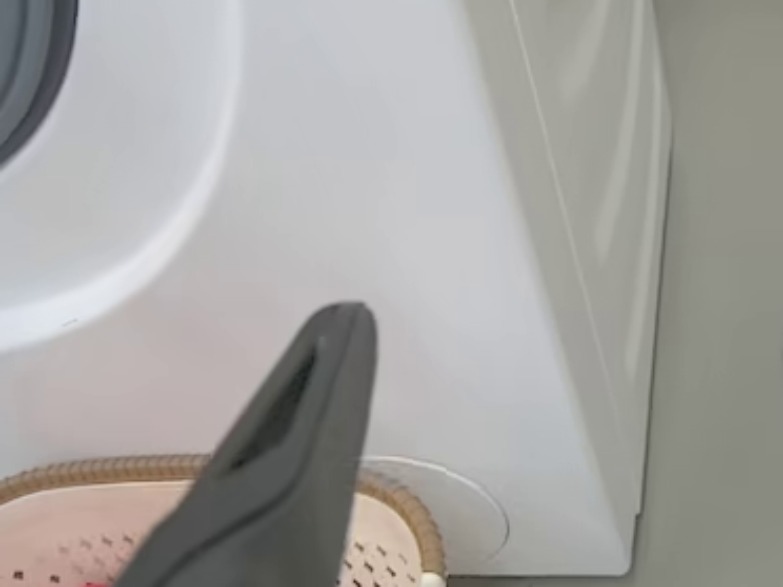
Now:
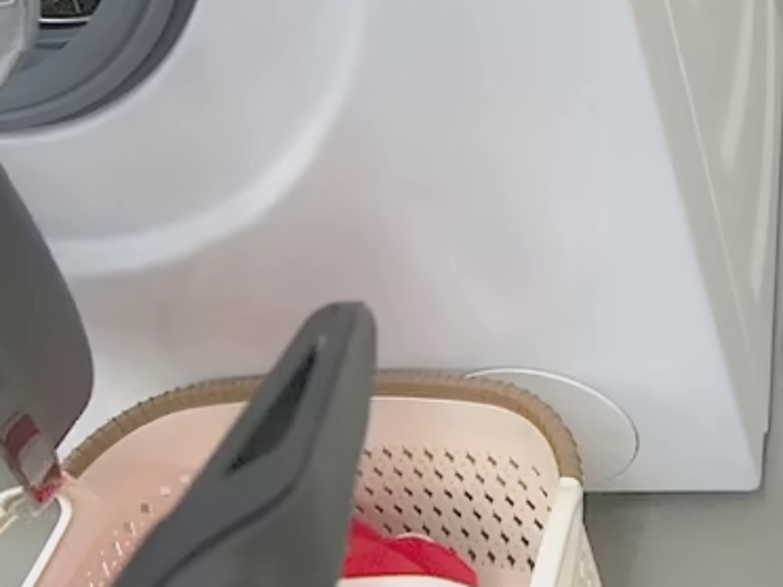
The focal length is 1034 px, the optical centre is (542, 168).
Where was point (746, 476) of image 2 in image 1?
[615, 560]
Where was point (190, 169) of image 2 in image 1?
[53, 250]
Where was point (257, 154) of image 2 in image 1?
[123, 238]
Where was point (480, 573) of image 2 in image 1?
out of view
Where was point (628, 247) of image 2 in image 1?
[493, 340]
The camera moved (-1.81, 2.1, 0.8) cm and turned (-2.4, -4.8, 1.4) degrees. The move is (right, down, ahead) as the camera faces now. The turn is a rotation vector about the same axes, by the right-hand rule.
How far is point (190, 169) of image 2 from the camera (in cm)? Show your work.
In image 1: (53, 250)
Lens distortion: small
With the camera's turn undone = (53, 250) rotated by (2.4, 4.8, -1.4) degrees = (158, 215)
Shift in y = 215 - 169 = 46 px
Pixels from centre = 215 - 168 = 47 px
Depth = (focal length × move down - pixels from centre × move ahead) / shift = (1034 × 2.1 - 47 × 0.8) / 46 = (2171.4 - 37.6) / 46 = 2133.8 / 46 = 46.4 cm
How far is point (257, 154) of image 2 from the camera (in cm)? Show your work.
In image 1: (123, 238)
Lens distortion: small
With the camera's turn undone = (123, 238) rotated by (2.4, 4.8, -1.4) degrees = (223, 202)
Shift in y = 202 - 154 = 48 px
Pixels from centre = 202 - 168 = 34 px
Depth = (focal length × move down - pixels from centre × move ahead) / shift = (1034 × 2.1 - 34 × 0.8) / 48 = (2171.4 - 27.2) / 48 = 2144.2 / 48 = 44.7 cm
